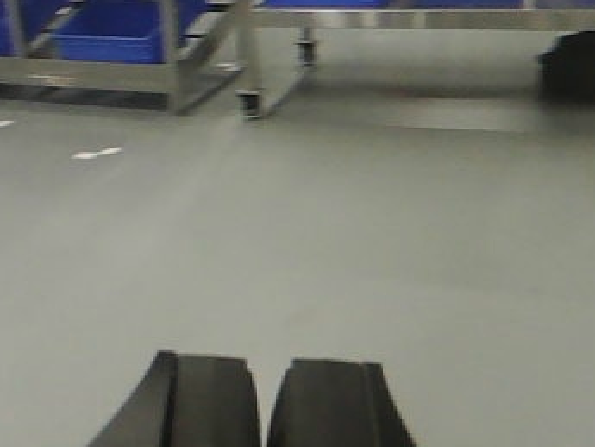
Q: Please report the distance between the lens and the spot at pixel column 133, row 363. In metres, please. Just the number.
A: 1.70
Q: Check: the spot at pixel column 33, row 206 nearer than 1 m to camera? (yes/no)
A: no
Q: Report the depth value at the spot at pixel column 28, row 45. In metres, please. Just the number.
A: 3.25
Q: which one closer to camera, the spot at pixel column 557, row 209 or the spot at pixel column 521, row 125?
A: spot at pixel column 557, row 209
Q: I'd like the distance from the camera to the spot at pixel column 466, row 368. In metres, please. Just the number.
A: 1.66
